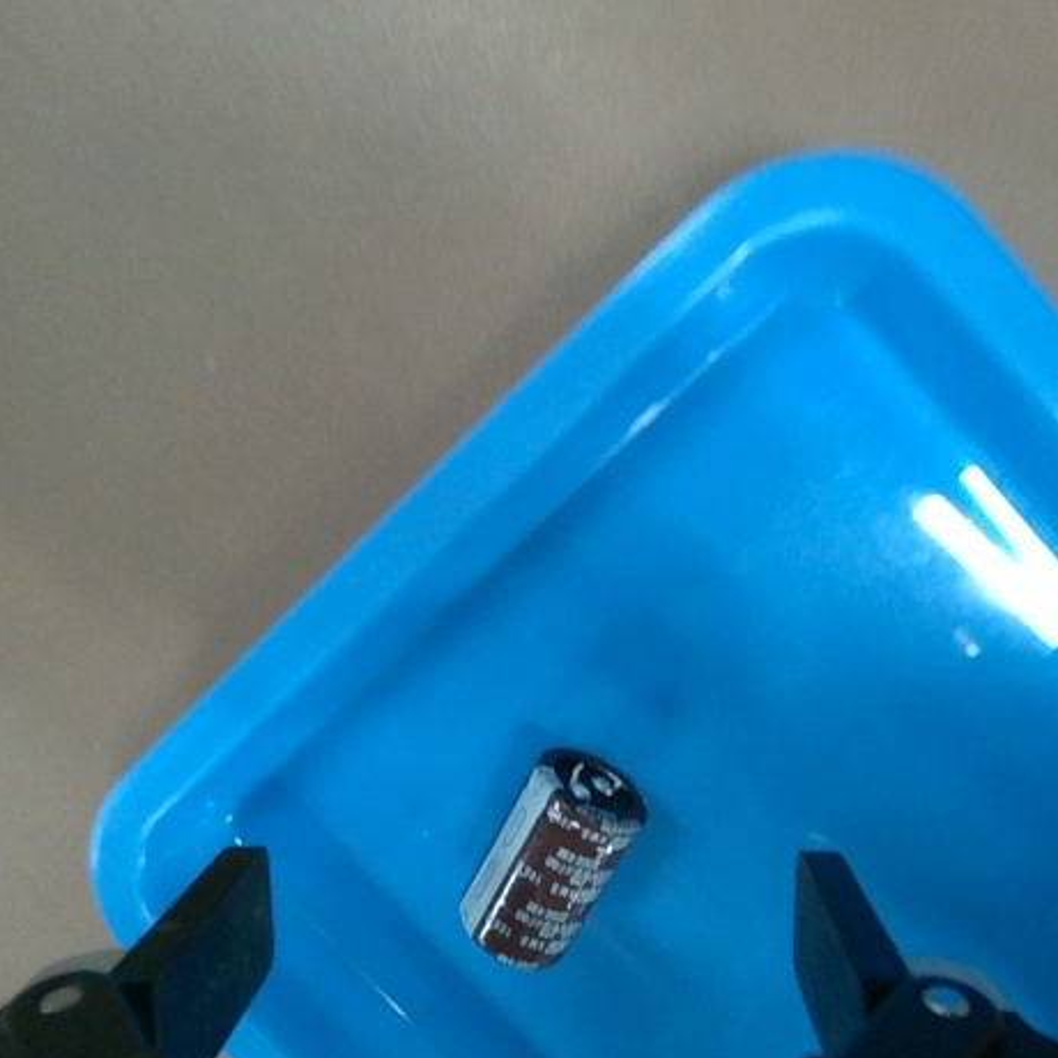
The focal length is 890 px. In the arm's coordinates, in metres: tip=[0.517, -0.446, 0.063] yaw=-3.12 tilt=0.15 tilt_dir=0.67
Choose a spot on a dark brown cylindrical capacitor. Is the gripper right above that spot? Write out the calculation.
Dark brown cylindrical capacitor: at (578, 815)
Where the gripper would land: (567, 798)
Gap right in the picture: about 0.003 m
Gap up in the picture: about -0.003 m
Picture right, in the arm's axes = (cos(yaw), sin(yaw)) = (cos(-3.12), sin(-3.12)) = (-1.000, -0.022)
Picture up, in the arm's axes = (-sin(yaw), cos(yaw)) = (0.022, -1.000)
Move = gap right * picture right + gap up * picture up = 0.003 * (-1.000, -0.022) + (-0.003) * (0.022, -1.000) = (-0.003, 0.003) m
Goal = tip + move = (0.517, -0.446) + (-0.003, 0.003) = (0.514, -0.443) m
Length of the move = sqrt((-0.003)^2 + 0.003^2) = 0.004 m
Lined up (within 0.02 m)? 0.004 < 0.02, so yes
